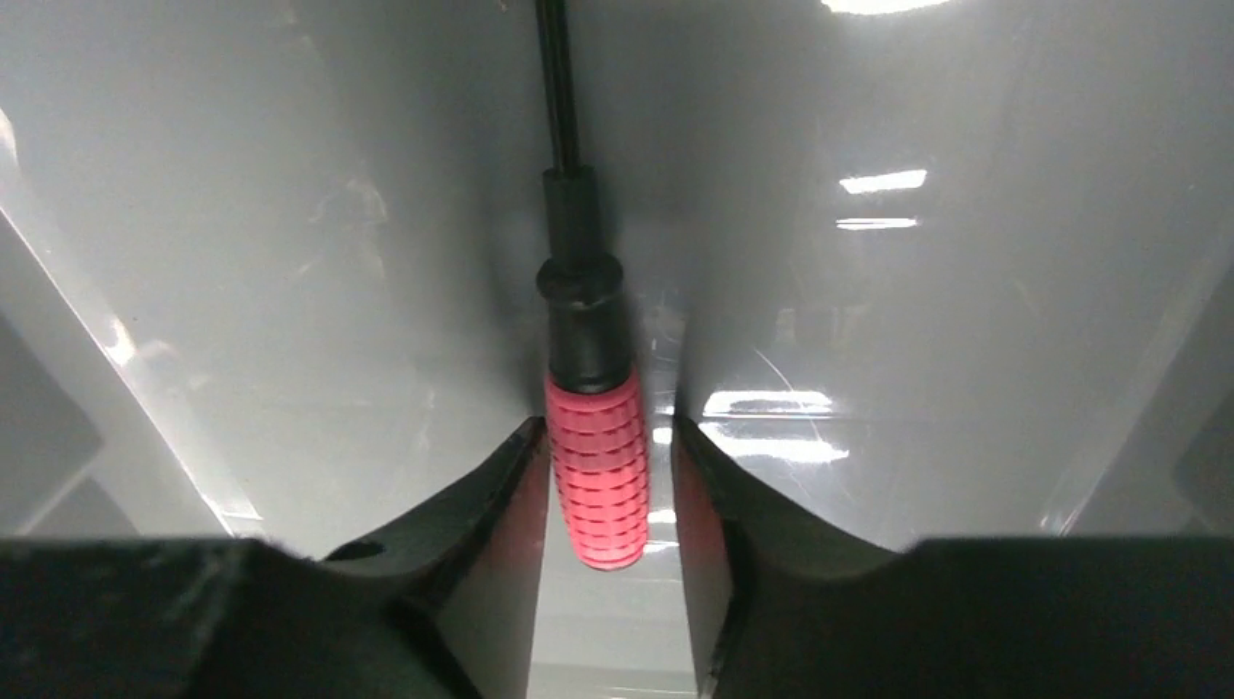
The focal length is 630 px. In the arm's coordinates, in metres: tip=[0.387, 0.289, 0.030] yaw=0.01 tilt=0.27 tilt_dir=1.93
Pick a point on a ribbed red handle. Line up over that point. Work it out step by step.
Ribbed red handle: pixel (597, 433)
Where the gripper would land: (612, 430)
Error right in the picture ≈ -0.002 m
Error up in the picture ≈ 0.012 m
Picture right, in the arm's axes = (cos(yaw), sin(yaw)) = (cos(0.01), sin(0.01)) = (1.000, 0.010)
Picture up, in the arm's axes = (-sin(yaw), cos(yaw)) = (-0.010, 1.000)
Move = error right · picture right + error up · picture up = -0.002 · (1.000, 0.010) + 0.012 · (-0.010, 1.000) = (-0.002, 0.012) m
Goal = tip + move = (0.387, 0.289) + (-0.002, 0.012) = (0.385, 0.301) m
Length of the move = √((-0.002)² + 0.012²) = 0.012 m
Already lined up (within 0.02 m)? 0.012 < 0.02, so yes
